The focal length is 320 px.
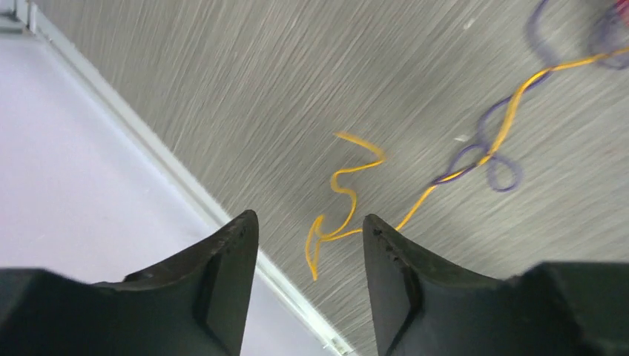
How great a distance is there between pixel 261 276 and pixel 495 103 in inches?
11.89

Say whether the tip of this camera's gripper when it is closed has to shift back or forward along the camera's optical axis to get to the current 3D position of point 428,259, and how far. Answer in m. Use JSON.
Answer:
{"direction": "back", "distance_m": 0.059}

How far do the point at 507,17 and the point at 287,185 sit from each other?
20.2 cm

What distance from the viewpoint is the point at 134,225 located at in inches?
15.04

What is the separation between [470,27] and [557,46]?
4.6 cm

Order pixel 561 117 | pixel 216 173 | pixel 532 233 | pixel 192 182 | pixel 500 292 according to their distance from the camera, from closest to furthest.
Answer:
pixel 500 292, pixel 561 117, pixel 532 233, pixel 216 173, pixel 192 182

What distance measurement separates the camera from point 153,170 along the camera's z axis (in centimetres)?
43.3

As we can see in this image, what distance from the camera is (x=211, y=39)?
28.0 centimetres

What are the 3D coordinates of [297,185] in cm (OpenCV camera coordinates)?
(-1.6, 0.5, 29.0)

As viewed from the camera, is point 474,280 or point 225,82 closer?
point 474,280

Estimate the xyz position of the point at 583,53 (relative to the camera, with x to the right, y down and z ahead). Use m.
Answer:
(0.144, -0.068, 0.170)

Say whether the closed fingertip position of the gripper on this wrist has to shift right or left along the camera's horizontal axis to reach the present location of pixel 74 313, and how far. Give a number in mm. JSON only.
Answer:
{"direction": "left", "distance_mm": 28}

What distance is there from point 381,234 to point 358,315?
228 millimetres

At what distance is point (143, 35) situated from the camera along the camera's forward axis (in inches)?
12.47

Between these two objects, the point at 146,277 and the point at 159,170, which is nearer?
the point at 146,277

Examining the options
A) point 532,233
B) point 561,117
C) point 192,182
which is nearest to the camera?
point 561,117

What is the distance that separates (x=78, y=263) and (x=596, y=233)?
43.6 centimetres

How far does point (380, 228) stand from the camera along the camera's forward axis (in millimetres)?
118

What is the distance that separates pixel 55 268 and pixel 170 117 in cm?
18.5

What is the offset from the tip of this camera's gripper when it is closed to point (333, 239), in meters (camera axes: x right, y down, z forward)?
(0.020, 0.036, 0.142)

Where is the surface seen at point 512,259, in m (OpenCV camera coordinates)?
(0.139, 0.056, 0.223)

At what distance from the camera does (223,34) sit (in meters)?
0.272

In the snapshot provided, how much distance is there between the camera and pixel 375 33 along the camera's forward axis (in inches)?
8.47

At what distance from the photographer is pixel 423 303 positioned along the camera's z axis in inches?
2.66

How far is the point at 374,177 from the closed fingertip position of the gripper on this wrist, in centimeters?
11.5

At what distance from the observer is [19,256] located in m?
0.300

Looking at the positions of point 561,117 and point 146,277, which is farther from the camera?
point 561,117
